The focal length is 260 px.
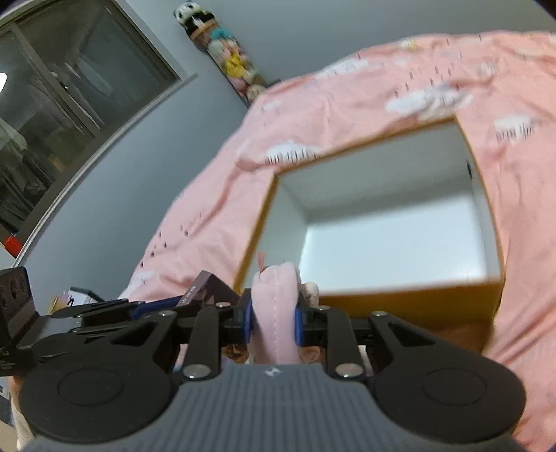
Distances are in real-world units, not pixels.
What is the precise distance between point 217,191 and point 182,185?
3.364 feet

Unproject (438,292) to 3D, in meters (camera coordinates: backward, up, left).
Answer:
(-0.171, -0.043, -0.126)

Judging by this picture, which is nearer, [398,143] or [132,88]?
[398,143]

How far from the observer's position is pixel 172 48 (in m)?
1.478

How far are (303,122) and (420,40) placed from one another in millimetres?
703

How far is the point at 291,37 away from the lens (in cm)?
149.4

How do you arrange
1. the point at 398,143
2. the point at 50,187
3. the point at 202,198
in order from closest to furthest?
the point at 398,143 → the point at 202,198 → the point at 50,187

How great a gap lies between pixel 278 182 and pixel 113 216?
3.983ft

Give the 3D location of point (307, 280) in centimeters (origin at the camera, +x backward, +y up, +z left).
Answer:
(-38.7, -6.4, -4.9)

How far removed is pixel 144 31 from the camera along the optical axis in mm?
1313

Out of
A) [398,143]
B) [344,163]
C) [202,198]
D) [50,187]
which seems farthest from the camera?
[50,187]

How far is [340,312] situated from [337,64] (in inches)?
45.67

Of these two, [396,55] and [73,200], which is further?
[73,200]

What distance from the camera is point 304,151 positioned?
0.560 meters

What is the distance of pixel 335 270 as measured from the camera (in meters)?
0.370

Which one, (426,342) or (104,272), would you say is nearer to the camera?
(426,342)

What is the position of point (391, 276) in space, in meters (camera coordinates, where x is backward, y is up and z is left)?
(-0.310, -0.051, -0.148)

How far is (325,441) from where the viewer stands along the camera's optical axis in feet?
0.116

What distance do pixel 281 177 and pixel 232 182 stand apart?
268mm

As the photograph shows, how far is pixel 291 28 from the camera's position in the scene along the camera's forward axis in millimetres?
1433

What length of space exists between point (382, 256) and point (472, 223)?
0.437 ft

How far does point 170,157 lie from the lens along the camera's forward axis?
150.5 cm

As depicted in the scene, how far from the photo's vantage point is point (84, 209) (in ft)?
3.664
